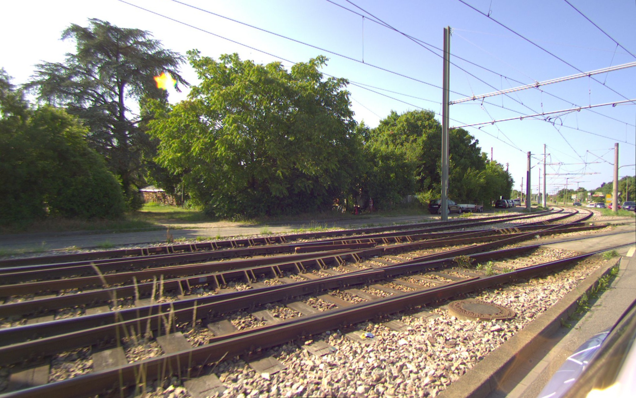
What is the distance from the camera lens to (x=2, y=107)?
12.4 m

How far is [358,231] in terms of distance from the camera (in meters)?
13.7

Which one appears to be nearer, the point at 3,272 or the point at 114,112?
the point at 3,272

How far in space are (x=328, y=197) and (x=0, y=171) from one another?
1688 cm

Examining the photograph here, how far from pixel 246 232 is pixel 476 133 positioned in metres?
38.5

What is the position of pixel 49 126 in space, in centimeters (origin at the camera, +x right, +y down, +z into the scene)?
(-1055, -264, 1312)

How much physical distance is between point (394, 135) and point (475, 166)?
10.3 m

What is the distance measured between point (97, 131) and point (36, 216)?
37.0 feet

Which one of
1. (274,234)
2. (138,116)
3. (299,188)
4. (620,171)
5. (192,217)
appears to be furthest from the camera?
(620,171)

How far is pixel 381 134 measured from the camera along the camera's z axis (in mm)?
45747

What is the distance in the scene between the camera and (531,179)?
40.7m

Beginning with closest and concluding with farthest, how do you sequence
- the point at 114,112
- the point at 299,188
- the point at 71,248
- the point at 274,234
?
the point at 71,248 < the point at 274,234 < the point at 299,188 < the point at 114,112

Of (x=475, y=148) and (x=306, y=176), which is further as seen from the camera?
(x=475, y=148)

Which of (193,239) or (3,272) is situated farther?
(193,239)

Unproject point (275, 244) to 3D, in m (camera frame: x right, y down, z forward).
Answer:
(-1.05, 1.32, 9.11)

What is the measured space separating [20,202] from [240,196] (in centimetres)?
1003

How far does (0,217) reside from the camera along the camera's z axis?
41.0ft

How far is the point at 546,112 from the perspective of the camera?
57.3 ft

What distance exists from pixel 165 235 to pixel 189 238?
139 centimetres

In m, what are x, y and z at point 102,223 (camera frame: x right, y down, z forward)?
(-9.23, 1.18, 14.38)

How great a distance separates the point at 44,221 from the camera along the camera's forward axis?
1323cm

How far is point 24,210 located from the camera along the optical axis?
41.0 ft

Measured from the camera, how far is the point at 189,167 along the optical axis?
736 inches
